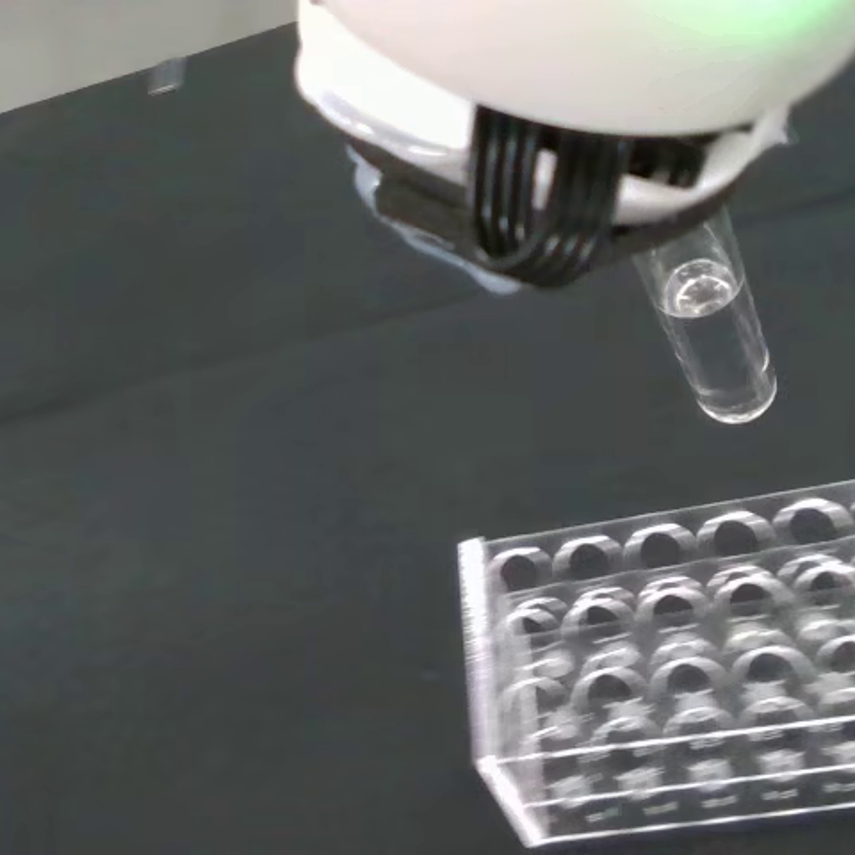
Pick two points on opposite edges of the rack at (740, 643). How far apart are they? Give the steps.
True span ≈ 11.3 cm
Edges: (717, 505), (755, 819)
Apparent span = √((755 - 717)² + (819 - 505)²) = 316 px
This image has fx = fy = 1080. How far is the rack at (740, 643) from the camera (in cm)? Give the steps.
Distance from the camera = focal length × true span / apparent span = 1080 × 11.3 / 316 = 38.6 cm
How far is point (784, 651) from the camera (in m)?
0.394
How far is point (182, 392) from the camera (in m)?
0.574
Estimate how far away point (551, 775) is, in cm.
38.8
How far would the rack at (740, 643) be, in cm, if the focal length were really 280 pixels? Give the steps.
Distance from the camera = focal length × true span / apparent span = 280 × 11.3 / 316 = 10.0 cm
